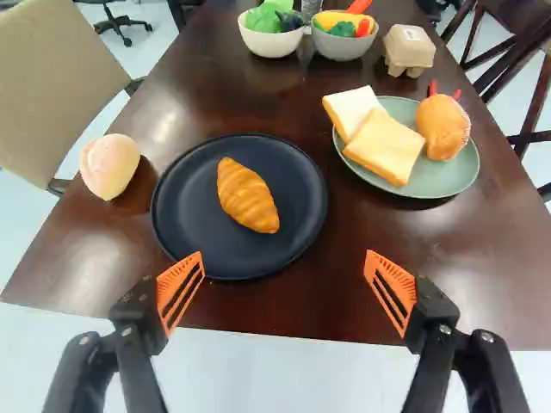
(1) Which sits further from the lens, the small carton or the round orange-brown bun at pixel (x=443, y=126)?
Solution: the small carton
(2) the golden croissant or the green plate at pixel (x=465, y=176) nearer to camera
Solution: the golden croissant
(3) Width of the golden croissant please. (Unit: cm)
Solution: 6.8 cm
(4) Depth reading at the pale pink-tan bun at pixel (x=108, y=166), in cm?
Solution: 28.8 cm
